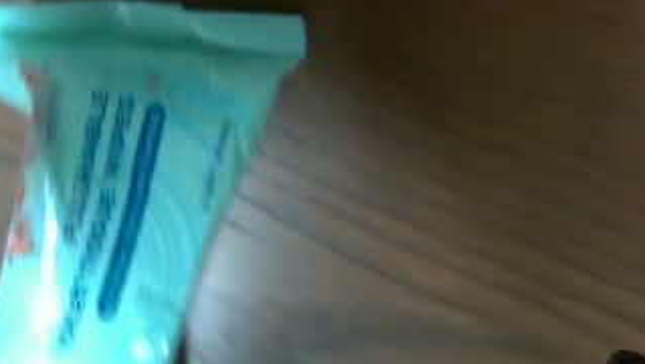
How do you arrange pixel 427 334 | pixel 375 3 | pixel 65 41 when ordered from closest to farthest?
1. pixel 65 41
2. pixel 375 3
3. pixel 427 334

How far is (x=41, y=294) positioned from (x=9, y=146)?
0.059 metres

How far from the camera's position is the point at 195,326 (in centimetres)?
19.5

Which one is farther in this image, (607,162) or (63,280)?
(607,162)

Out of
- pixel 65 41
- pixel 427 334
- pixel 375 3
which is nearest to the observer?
pixel 65 41

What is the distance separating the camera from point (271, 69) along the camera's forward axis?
0.540 ft

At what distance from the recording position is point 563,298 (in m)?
0.201

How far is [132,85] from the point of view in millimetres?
138

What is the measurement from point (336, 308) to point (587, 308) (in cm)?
7.1

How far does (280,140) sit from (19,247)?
0.076 m

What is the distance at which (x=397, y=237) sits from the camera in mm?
193

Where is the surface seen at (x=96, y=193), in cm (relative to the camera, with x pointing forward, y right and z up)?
(13.5, -4.9, -0.2)

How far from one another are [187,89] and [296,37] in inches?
1.42

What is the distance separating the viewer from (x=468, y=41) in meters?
0.180

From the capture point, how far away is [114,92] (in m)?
0.135

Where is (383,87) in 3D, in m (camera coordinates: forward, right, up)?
(0.181, 0.015, 0.025)

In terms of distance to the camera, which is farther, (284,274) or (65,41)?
(284,274)

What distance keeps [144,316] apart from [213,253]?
0.136ft

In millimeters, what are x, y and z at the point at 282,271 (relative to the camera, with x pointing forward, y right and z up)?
(192, -13, -26)

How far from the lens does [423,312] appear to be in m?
0.199

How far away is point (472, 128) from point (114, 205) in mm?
99

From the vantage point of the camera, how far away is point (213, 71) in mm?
153

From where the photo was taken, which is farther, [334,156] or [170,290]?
[334,156]
